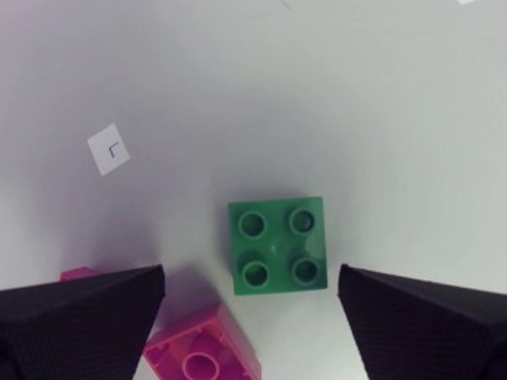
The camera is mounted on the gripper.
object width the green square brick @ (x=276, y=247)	0.031 metres
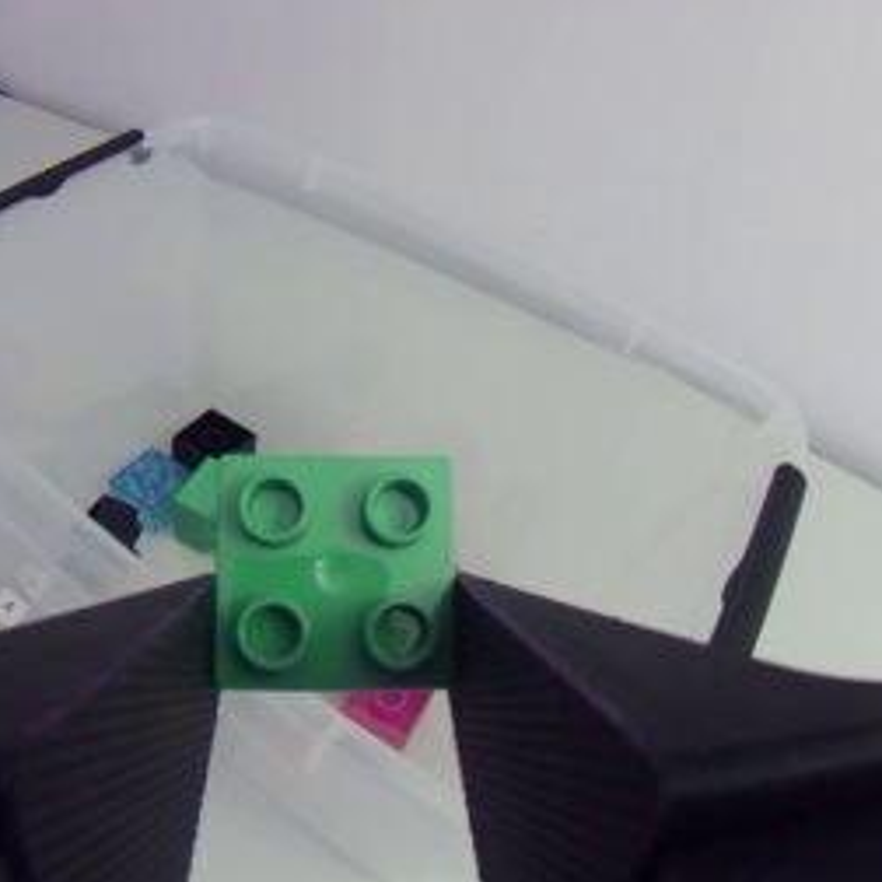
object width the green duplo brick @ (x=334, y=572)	0.030 metres
